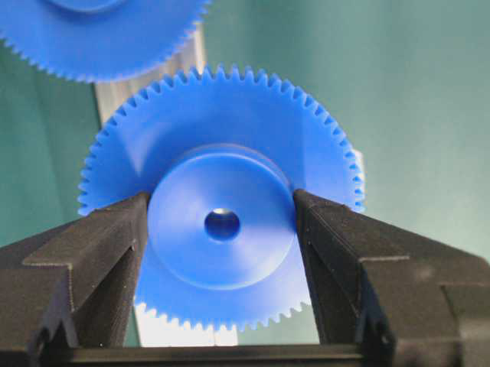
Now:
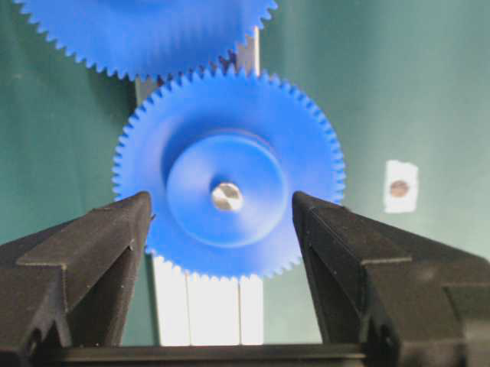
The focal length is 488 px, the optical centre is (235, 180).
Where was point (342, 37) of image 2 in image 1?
[281, 39]
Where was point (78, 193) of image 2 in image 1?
[56, 194]
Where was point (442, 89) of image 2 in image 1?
[376, 80]
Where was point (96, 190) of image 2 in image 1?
[71, 191]
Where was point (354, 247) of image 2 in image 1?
on the gripper
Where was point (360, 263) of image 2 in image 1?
on the gripper
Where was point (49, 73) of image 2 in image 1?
[24, 87]
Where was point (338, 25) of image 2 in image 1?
[276, 29]
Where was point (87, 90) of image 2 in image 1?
[59, 100]
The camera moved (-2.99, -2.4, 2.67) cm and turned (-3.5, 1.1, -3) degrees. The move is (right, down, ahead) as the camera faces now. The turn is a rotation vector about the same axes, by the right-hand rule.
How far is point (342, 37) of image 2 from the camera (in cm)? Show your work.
In image 1: (281, 39)
Lens distortion: small
Without the rotation = (281, 39) rotated by (3.5, -1.1, 3) degrees = (281, 9)
Parallax in x = 281 - 342 = -61 px
Pixels from centre = 281 - 235 = 46 px
Depth = (focal length × move right - pixels from centre × move ahead) / parallax = (488 × (-2.99) - 46 × 2.67) / (-61) = (-1459.12 - 122.82) / (-61) = -1581.94 / (-61) = 25.9 cm
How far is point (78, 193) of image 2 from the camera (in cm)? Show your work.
In image 1: (56, 194)
Lens distortion: small
Without the rotation = (56, 194) rotated by (3.5, -1.1, 3) degrees = (45, 154)
Parallax in y = 154 - 193 = -39 px
Pixels from centre = 154 - 180 = -26 px
Depth = (focal length × move down - pixels from centre × move ahead) / parallax = (488 × (-2.4) - (-26) × 2.67) / (-39) = (-1171.2 - (-69.42)) / (-39) = -1101.78 / (-39) = 28.3 cm
